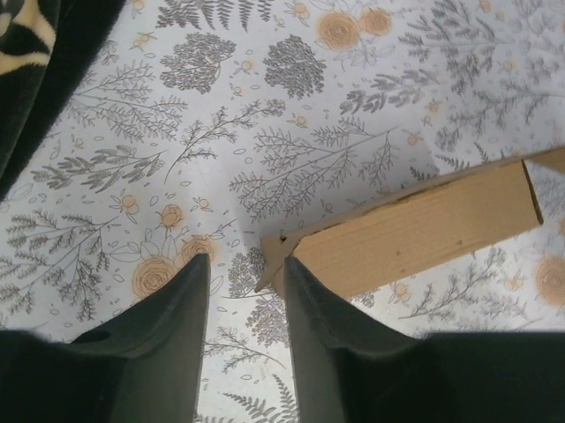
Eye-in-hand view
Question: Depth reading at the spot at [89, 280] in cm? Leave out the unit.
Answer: 30.0

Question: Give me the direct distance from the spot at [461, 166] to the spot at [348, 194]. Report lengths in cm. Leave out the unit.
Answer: 11.6

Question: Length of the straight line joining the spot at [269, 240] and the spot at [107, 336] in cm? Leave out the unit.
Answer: 24.5

